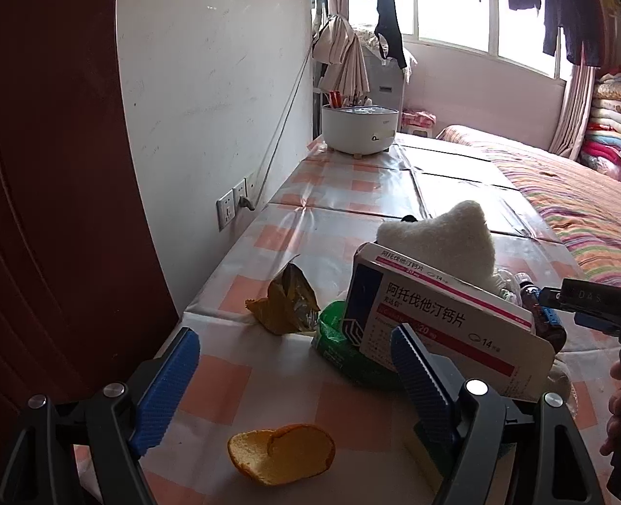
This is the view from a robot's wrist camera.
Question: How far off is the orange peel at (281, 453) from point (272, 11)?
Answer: 117.1cm

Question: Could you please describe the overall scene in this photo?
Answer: A long table with a checked plastic cover stands against a white wall in what looks like a bedroom, with a striped bedspread and a bright window beyond it. A piece of orange peel, a crumpled wrapper, a printed medicine box and a fluffy white object lie on the table, and a round white appliance sits at the far end. Black gripper jaws with blue ridged pads reach in from the bottom of the view.

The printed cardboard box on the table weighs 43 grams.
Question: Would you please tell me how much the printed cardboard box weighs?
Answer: The printed cardboard box weighs 43 grams.

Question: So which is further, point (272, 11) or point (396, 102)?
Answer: point (396, 102)

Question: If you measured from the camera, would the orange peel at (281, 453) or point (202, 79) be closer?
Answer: the orange peel at (281, 453)

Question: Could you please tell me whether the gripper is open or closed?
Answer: It is open.

